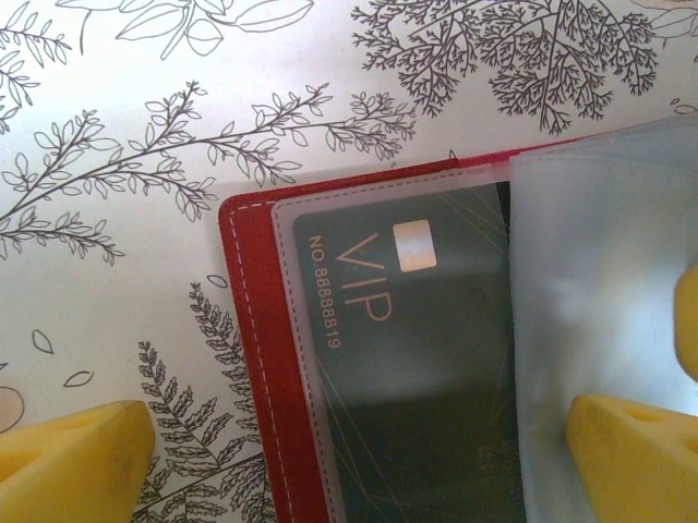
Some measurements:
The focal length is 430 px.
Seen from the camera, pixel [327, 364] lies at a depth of 97 mm.
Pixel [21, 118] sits 104 mm from the camera.
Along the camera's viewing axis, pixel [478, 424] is 96 mm out.
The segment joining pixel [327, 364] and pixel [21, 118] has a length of 96 mm.
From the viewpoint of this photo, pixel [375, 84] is 109 mm away.
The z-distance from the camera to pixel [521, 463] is 96 mm.
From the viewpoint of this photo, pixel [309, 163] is 106 mm away.
